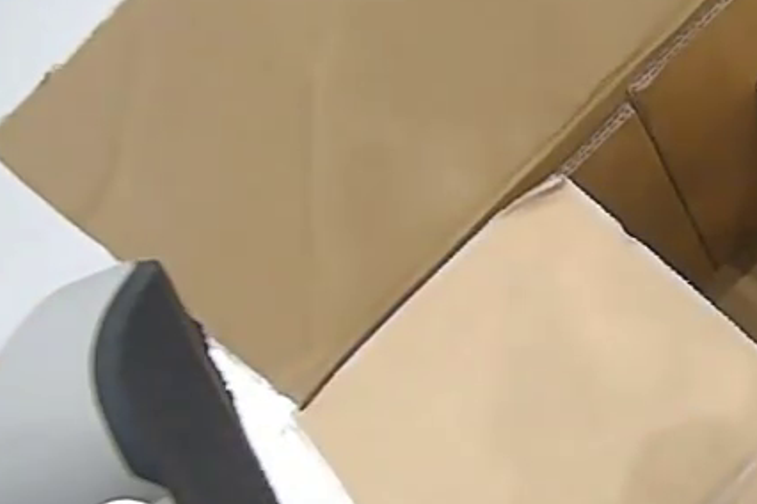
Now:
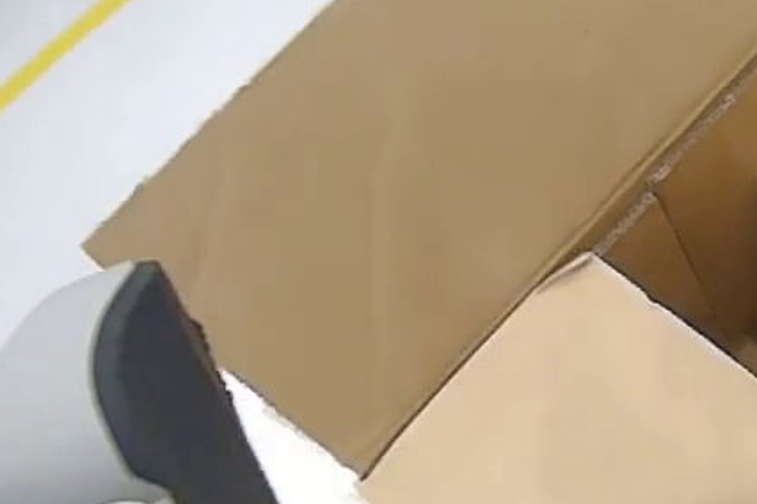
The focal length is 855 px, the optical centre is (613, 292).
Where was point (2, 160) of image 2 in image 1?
out of view
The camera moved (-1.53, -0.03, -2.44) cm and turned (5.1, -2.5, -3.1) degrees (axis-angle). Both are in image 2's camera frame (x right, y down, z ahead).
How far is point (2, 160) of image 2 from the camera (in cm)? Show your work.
In image 1: out of view, so can't triangulate
Depth by eye ≈ 182.0 cm
